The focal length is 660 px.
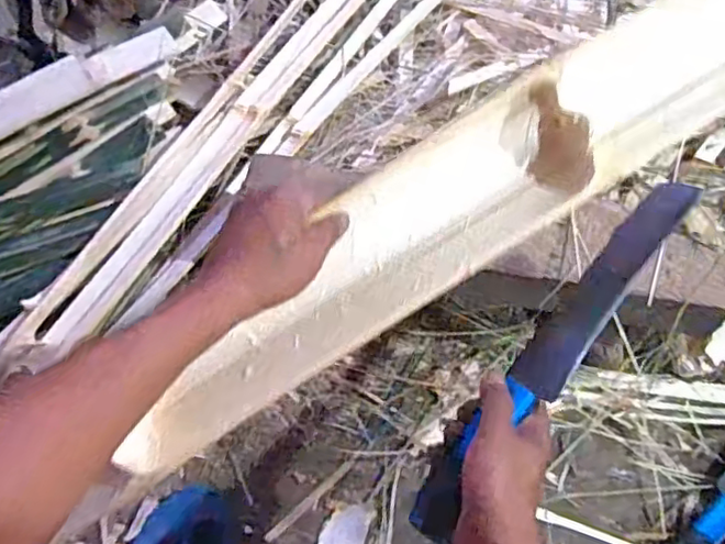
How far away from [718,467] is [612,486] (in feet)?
0.41

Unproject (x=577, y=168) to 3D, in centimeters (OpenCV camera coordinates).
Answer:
(17.6, -8.4, 50.9)

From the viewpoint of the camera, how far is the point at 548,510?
2.583 ft

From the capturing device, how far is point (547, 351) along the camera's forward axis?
52.7cm

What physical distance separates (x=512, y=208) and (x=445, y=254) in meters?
0.07

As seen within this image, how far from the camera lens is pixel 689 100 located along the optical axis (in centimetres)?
50.9

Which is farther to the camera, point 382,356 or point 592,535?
point 382,356

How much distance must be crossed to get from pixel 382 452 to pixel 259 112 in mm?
497

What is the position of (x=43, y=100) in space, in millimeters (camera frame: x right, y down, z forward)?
(-440, -249, 958)

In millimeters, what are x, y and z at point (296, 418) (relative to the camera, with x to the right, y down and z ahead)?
(-70, 164, 846)

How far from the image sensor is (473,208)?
1.785 ft

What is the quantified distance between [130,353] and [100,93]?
68.4 centimetres

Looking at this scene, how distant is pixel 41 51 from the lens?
3.568 ft

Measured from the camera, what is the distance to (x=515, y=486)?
0.45 meters

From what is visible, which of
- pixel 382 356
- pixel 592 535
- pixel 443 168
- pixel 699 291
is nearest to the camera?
pixel 443 168

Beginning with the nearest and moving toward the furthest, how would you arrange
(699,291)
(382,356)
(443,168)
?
(443,168)
(699,291)
(382,356)

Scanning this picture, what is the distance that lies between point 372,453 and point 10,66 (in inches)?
32.44

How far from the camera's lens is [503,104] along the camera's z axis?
1.676ft

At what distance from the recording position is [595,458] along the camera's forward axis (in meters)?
0.80

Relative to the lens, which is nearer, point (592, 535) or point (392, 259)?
point (392, 259)

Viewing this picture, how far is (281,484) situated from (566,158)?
1.666 feet

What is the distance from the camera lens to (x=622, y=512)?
0.78 meters
